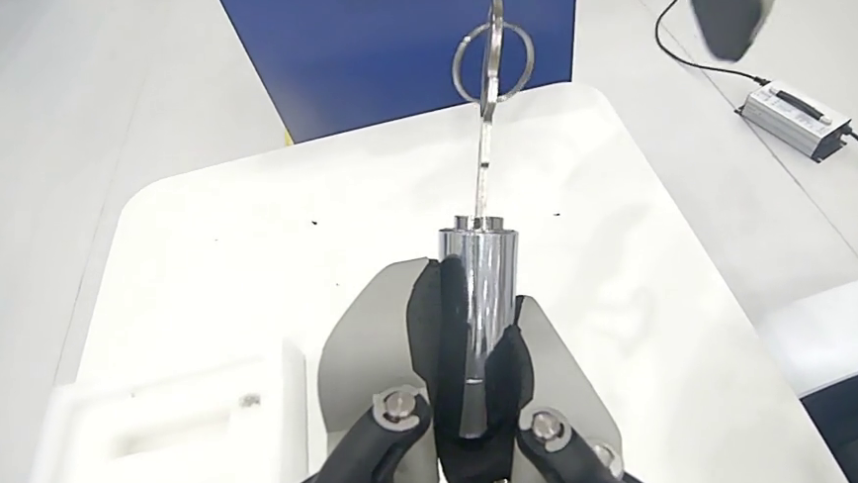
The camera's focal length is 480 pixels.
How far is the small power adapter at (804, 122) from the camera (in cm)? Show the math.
True size ≈ 28.2 cm
Edge pixels: (753, 92), (842, 145)
Size in pixels = √((842 − 753)² + (145 − 92)²) = 104 px
Depth = focal length × true size / size in pixels = 480 × 28.2 / 104 = 130.2 cm
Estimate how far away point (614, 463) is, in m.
0.083
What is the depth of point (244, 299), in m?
0.459
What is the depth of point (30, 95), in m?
1.939
